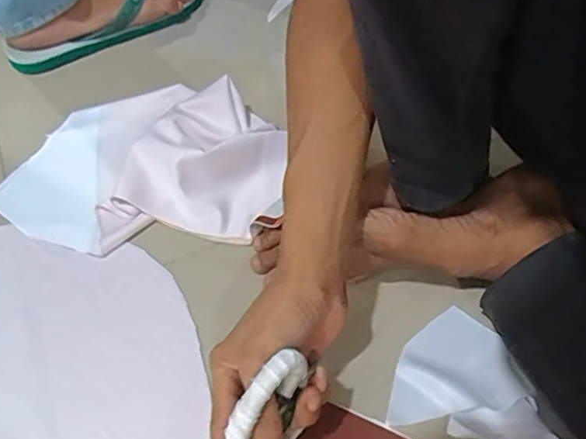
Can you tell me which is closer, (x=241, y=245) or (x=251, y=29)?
(x=241, y=245)

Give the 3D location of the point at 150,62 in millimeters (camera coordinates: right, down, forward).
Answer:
(-183, -203, 750)

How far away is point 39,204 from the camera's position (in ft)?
1.885

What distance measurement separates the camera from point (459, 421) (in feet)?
1.294

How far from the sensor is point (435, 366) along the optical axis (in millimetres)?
424

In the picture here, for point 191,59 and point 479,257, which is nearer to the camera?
point 479,257

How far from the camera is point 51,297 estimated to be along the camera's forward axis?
501 millimetres

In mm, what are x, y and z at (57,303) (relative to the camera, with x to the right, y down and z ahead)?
(-203, 73, 499)

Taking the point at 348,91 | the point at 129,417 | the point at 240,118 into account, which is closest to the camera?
the point at 348,91

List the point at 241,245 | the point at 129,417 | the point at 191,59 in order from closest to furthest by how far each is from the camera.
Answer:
1. the point at 129,417
2. the point at 241,245
3. the point at 191,59

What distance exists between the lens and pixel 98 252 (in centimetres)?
52.1

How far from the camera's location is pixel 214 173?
551 mm

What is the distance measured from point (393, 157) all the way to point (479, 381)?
0.594ft

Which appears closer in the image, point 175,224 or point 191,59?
point 175,224

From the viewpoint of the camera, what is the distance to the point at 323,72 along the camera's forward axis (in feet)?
1.289

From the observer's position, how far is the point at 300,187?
1.256ft

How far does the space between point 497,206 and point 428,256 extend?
78 millimetres

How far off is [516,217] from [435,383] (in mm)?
146

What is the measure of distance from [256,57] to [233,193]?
0.244 meters

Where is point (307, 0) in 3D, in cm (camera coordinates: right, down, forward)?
(1.1, -15.5, 40.7)

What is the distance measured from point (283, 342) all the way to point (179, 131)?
11.55 inches

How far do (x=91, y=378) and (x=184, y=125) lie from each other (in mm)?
252

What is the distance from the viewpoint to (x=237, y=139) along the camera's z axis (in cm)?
56.7
